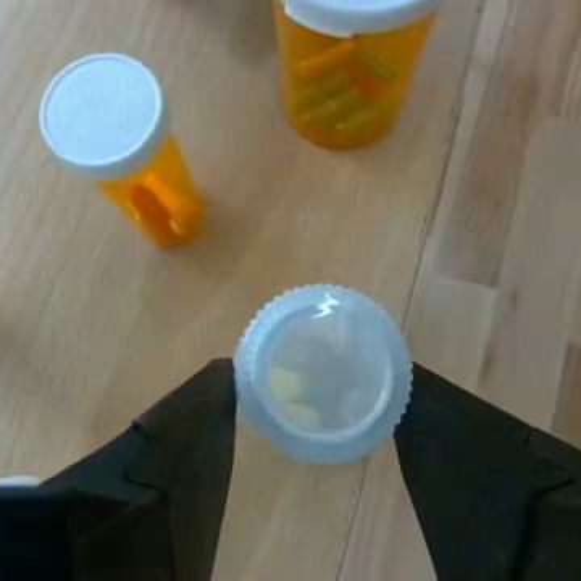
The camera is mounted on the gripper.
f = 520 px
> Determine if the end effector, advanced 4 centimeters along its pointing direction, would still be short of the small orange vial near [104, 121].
no
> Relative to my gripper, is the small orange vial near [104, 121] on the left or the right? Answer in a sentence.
The side of the gripper that the small orange vial near [104, 121] is on is the left.
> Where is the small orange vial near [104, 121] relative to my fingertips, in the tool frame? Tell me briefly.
Go 4.6 centimeters left, 5.2 centimeters up and 1.8 centimeters forward.
